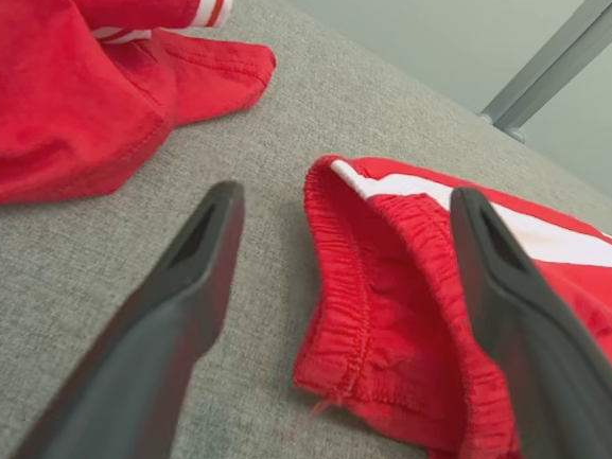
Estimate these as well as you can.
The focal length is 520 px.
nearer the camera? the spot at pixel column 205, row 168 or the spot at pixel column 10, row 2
The spot at pixel column 10, row 2

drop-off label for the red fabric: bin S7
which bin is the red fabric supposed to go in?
The red fabric should go in bin S7.

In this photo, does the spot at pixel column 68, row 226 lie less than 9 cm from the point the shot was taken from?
No

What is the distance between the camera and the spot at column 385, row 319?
17.3 cm

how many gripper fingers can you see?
Two gripper fingers.

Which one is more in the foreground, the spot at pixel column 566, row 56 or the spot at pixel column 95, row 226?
The spot at pixel column 95, row 226

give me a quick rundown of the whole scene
Red fabric with white stripes lies crumpled on a grey, textured surface, with another piece of red fabric at the upper left. Two dark, blurry gripper fingers reach in from the bottom. A plain pale area and a metallic strip are visible at the upper right.

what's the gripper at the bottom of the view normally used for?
It's used to grasp and hold objects so they can be picked up or moved.

